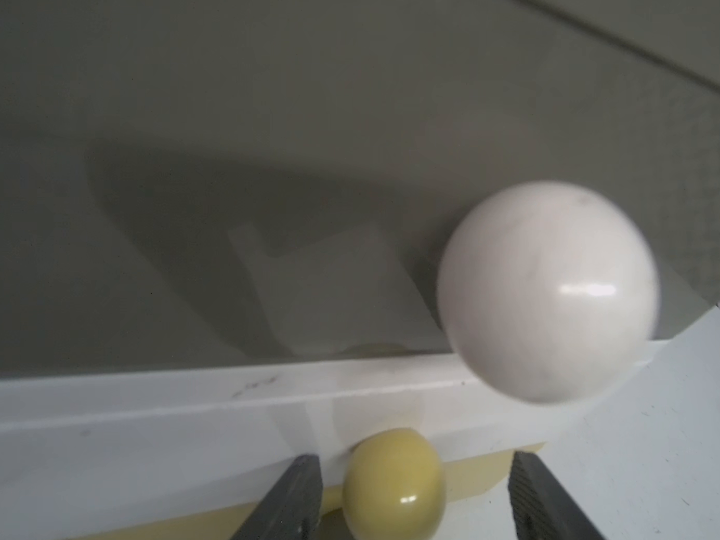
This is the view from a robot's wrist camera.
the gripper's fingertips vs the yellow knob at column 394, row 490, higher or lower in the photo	Higher.
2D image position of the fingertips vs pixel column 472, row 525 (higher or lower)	Higher.
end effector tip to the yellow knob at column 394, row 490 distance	0.006m.
